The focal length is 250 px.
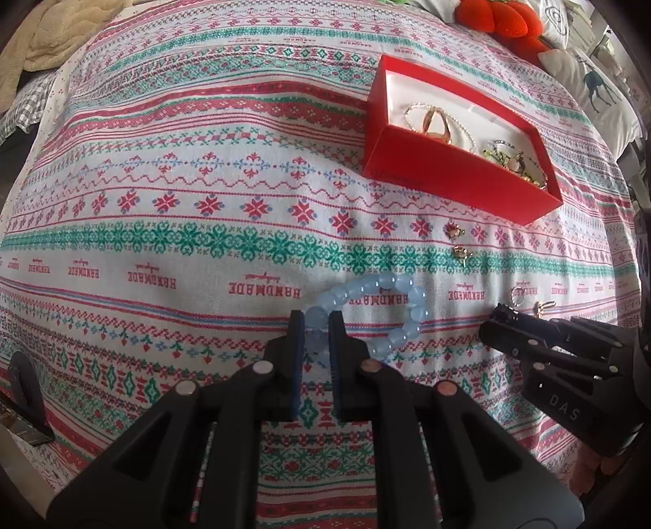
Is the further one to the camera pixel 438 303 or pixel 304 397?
pixel 438 303

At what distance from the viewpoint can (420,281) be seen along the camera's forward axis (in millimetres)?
155

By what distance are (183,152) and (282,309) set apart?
127mm

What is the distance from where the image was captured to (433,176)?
160 mm

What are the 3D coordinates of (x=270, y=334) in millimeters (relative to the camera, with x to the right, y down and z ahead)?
(-24, 43, 131)

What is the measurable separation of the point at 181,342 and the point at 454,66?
17.78 inches

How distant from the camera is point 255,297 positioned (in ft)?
0.44

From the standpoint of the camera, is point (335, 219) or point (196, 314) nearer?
point (196, 314)

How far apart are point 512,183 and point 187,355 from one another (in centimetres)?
24.5

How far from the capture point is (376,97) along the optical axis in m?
0.16

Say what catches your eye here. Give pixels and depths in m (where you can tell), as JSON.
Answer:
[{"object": "patterned cloth", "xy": [204, 183], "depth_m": 0.144}, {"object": "bracelet", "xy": [381, 309]}]

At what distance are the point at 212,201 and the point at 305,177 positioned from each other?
6.1cm

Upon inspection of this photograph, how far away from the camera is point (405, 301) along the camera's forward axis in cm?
15.1

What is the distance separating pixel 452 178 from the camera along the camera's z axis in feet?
0.51

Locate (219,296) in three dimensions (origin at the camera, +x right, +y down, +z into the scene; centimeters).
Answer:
(-5.3, 2.2, 13.0)

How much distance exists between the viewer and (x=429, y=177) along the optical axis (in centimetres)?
16.2

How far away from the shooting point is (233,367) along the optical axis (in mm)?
123

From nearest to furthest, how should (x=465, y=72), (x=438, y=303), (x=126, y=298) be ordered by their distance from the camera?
(x=126, y=298)
(x=438, y=303)
(x=465, y=72)
